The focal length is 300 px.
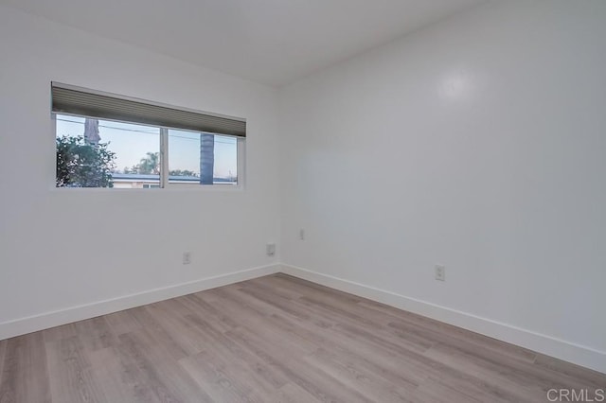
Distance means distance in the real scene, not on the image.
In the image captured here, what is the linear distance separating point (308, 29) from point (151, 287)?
271cm

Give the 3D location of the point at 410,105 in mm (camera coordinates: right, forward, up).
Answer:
(925, 2590, 827)

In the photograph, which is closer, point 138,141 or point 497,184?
point 497,184

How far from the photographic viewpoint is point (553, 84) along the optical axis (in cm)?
189

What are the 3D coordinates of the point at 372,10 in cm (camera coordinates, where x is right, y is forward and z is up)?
(51, 222, 141)

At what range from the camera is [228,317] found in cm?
254

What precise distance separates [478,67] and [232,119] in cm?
247

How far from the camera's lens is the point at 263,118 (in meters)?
3.79

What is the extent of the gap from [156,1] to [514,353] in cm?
336

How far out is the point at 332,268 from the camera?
131 inches

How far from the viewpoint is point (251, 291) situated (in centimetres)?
318

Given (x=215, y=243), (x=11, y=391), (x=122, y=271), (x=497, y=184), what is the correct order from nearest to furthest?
(x=11, y=391) < (x=497, y=184) < (x=122, y=271) < (x=215, y=243)

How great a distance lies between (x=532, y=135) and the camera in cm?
197

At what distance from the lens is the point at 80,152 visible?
8.45 feet

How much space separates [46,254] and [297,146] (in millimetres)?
2606

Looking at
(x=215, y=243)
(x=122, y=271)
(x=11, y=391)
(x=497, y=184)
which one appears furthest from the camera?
(x=215, y=243)

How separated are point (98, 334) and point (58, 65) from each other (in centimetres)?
209

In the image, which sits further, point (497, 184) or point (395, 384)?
point (497, 184)

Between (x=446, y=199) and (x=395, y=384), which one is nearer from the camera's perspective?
(x=395, y=384)

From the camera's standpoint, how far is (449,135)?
2359mm

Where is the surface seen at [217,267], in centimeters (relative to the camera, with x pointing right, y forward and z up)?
(-96, 336, -74)

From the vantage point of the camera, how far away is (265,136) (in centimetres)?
382

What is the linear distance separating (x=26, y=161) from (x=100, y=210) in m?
0.61
